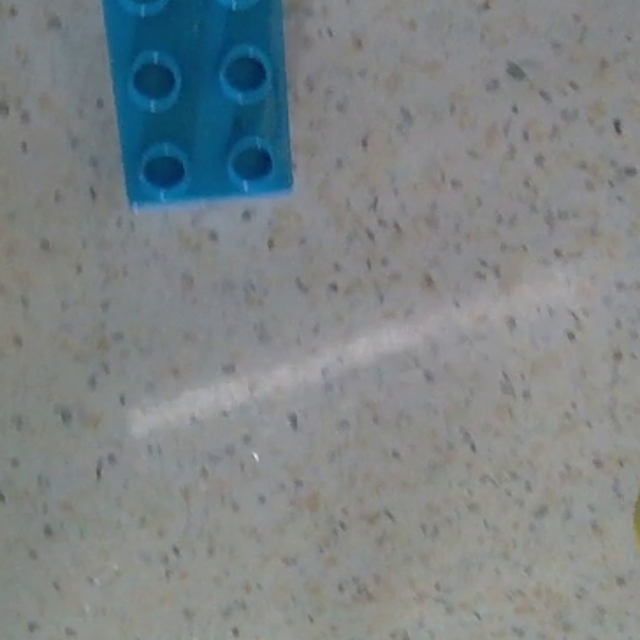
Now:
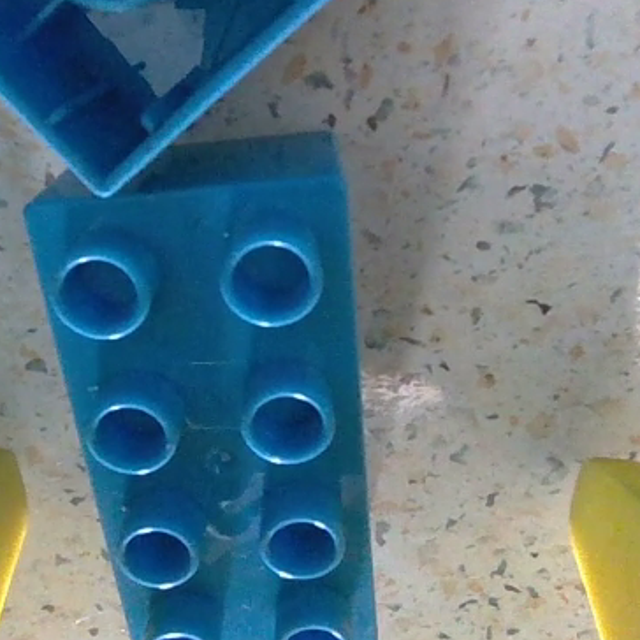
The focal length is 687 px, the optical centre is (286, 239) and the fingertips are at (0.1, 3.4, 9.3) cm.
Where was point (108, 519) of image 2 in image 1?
[120, 62]
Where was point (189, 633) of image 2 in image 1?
[171, 147]
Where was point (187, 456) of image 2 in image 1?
[174, 18]
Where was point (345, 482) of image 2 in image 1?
[273, 26]
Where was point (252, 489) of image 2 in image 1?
[215, 37]
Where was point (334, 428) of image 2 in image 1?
out of view
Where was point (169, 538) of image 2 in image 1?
[162, 70]
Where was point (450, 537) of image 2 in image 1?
[339, 173]
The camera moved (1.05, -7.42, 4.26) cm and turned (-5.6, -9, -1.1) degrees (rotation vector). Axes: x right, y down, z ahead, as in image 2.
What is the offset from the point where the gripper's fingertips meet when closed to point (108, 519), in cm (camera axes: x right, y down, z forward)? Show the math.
Match in image 1: (120, 62)
Lens distortion: small
With the camera's turn undone = (120, 62) rotated by (5.6, 9, 1.1) degrees = (232, -9)
Shift in y = -9 − 519 = -528 px
Pixels from centre = -9 − 239 = -248 px
Depth = (focal length × move down − pixels from centre × move ahead) / shift = (687 × (-7.42) − (-248) × 4.26) / (-528) = (-5097.54 − (-1056.48)) / (-528) = -4041.06 / (-528) = 7.7 cm
Right of the camera = (x − centre x) × depth / focal length = (108 − 286) × 7.7 / 687 = -2.0 cm
Down from the camera = (y − centre y) × depth / focal length = (519 − 239) × 7.7 / 687 = 3.1 cm
Offset = (right, down, depth) − fingertips = (-2.0, 3.1, 7.7) − (0.1, 3.4, 9.3) = (-2.1, -0.3, -1.6) cm
Would the fingertips close on that exact spot? maybe
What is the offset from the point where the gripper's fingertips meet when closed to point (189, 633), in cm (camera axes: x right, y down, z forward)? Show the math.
Match in image 1: (171, 147)
Lens distortion: small
With the camera's turn undone = (171, 147) rotated by (5.6, 9, 1.1) degrees = (281, 78)
Shift in y = 78 − 633 = -555 px
Pixels from centre = 78 − 239 = -161 px
Depth = (focal length × move down − pixels from centre × move ahead) / shift = (687 × (-7.42) − (-161) × 4.26) / (-555) = (-5097.54 − (-685.86)) / (-555) = -4411.68 / (-555) = 7.9 cm
Right of the camera = (x − centre x) × depth / focal length = (189 − 286) × 7.9 / 687 = -1.1 cm
Down from the camera = (y − centre y) × depth / focal length = (633 − 239) × 7.9 / 687 = 4.5 cm
Offset = (right, down, depth) − fingertips = (-1.1, 4.5, 7.9) − (0.1, 3.4, 9.3) = (-1.2, 1.1, -1.4) cm
Would the fingertips close on that exact spot? yes
